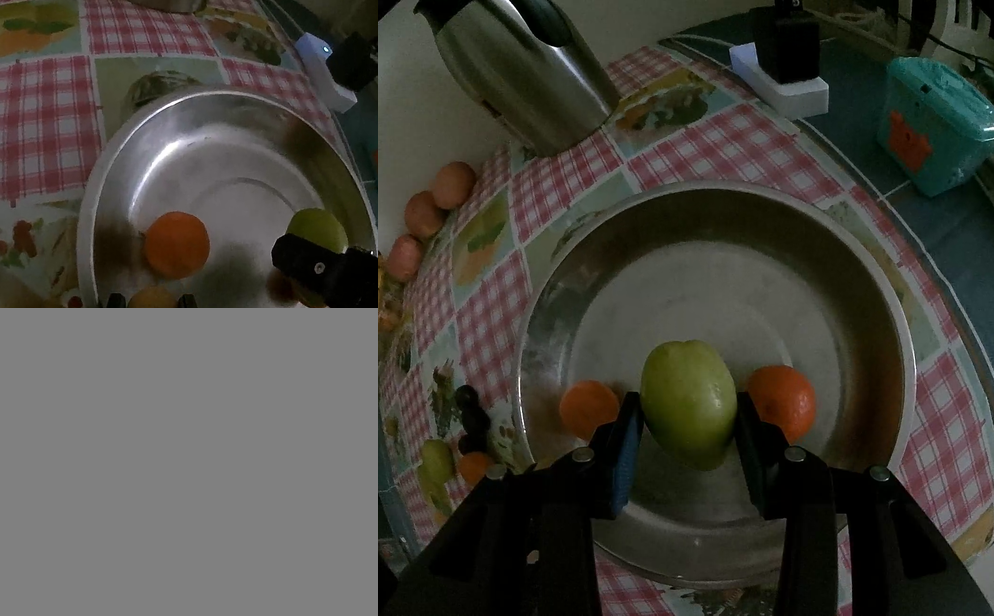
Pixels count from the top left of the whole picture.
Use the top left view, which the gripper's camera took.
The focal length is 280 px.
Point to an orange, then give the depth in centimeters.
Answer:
[177,245], 13.5 centimeters

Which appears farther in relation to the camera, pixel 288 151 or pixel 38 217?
pixel 288 151

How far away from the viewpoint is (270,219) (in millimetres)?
199

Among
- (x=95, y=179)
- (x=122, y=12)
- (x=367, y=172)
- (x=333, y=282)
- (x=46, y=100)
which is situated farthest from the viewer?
(x=367, y=172)

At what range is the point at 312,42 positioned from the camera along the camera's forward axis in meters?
0.33

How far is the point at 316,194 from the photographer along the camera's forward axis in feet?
0.73

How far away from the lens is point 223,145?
0.692ft

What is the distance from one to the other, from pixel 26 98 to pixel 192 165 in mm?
133

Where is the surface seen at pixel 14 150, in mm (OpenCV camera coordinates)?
(-114, -8, 158)

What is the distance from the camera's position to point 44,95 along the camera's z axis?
0.19m

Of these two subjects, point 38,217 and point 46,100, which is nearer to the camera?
point 38,217

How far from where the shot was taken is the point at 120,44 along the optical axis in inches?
9.30

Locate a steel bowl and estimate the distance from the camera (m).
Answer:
(233, 146), 0.214 m

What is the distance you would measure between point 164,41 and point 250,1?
22.4 centimetres

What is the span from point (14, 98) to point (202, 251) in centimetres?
17.3

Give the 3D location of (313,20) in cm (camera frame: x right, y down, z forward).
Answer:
(25.7, -28.8, 47.7)

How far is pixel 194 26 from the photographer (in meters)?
0.29

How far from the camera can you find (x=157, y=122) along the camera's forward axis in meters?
0.17

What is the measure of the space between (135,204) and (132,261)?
3.5 cm
